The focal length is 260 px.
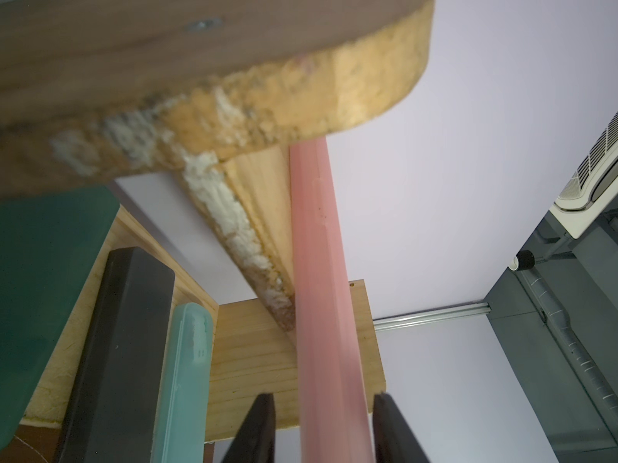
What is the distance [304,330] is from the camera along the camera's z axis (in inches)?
3.48

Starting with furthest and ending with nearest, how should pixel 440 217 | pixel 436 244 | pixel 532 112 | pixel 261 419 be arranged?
pixel 436 244 > pixel 440 217 > pixel 532 112 > pixel 261 419

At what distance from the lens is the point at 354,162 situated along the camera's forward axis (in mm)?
444

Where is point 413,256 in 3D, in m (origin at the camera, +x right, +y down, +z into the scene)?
(0.268, 0.061, 0.635)

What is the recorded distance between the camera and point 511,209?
538 mm

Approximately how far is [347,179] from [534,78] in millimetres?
300

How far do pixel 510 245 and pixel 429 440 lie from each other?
1.766ft

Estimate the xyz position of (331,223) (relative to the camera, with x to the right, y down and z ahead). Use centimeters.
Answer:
(1.0, -0.3, 11.1)

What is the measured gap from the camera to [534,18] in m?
0.32

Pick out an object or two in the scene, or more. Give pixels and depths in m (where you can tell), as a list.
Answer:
- pink case [315,240]
- shelf [242,100]: 0.054 m

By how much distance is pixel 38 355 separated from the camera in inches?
7.25

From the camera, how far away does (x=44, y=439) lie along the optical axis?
198mm

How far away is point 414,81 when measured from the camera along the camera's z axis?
0.06 meters

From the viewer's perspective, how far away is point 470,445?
0.62 meters

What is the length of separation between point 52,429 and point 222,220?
0.842 feet

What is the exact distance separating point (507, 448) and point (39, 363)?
36.53 inches

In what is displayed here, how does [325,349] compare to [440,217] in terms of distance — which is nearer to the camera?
[325,349]

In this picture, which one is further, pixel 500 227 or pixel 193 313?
pixel 500 227
